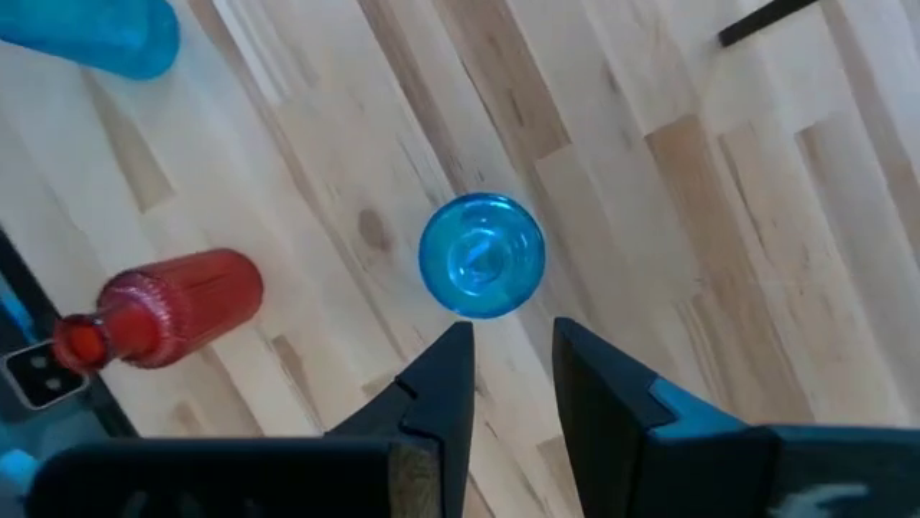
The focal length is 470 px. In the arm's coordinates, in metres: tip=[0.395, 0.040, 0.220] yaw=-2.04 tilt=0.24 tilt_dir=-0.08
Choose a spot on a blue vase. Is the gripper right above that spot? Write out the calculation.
Blue vase: at (483, 255)
Going straight down, the gripper lands at: (514, 258)
Error right in the image: about -0.016 m
Error up in the image: about 0.002 m
Image right, in the arm's axes = (cos(yaw), sin(yaw)) = (cos(-2.04), sin(-2.04)) = (-0.452, -0.892)
Image up, in the arm's axes = (-sin(yaw), cos(yaw)) = (0.892, -0.452)
Move = error right * image right + error up * image up = -0.016 * (-0.452, -0.892) + 0.002 * (0.892, -0.452) = (0.009, 0.013) m
Goal = tip + move = (0.395, 0.040) + (0.009, 0.013) = (0.404, 0.053) m
Length of the move = sqrt(0.009^2 + 0.013^2) = 0.016 m
Lined up (within 0.02 m)? 0.016 < 0.02, so yes
